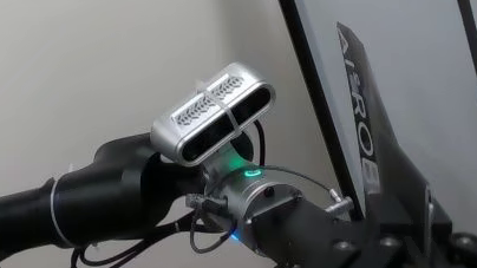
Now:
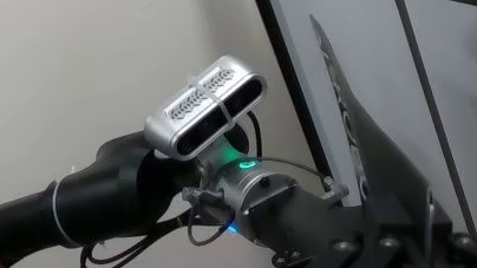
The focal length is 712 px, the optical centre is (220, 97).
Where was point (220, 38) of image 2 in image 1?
[236, 37]
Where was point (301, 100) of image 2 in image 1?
[322, 104]
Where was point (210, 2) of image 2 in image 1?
out of view
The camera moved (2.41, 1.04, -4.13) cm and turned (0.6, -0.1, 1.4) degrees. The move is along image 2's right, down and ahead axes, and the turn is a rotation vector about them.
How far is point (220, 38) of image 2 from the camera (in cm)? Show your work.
Same point in image 1: (236, 37)
Lens distortion: small
Corrected for the turn = (236, 37) rotated by (-0.6, 0.1, -1.4) degrees = (236, 44)
Disparity in x = 236 - 220 = 16 px
Pixels from centre = 236 - 220 = 16 px
Depth = (focal length × move right - pixels from centre × move ahead) / disparity = (712 × 2.41 - 16 × (-4.13)) / 16 = (1715.92 - (-66.08)) / 16 = 1782 / 16 = 111.4 cm
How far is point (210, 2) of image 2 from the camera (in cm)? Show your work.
Same point in image 1: out of view, so can't triangulate
Depth by eye ≈ 109.5 cm
